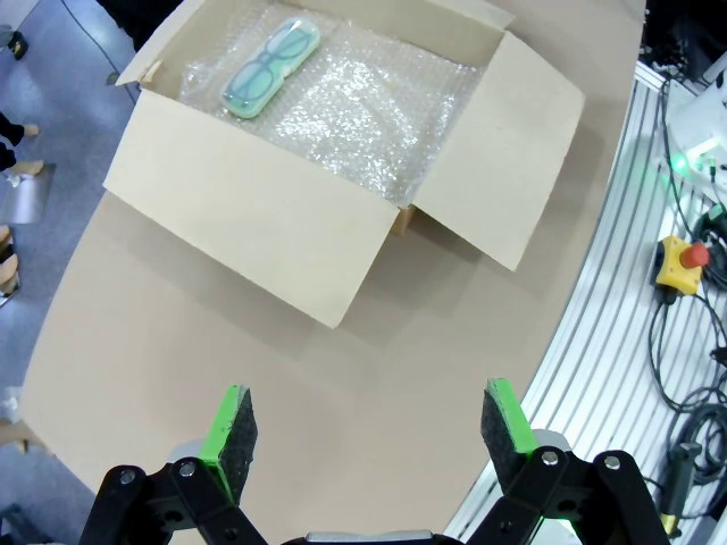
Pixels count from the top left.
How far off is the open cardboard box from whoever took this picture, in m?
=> 0.378 metres.
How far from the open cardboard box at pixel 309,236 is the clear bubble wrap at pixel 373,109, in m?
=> 0.208 metres.
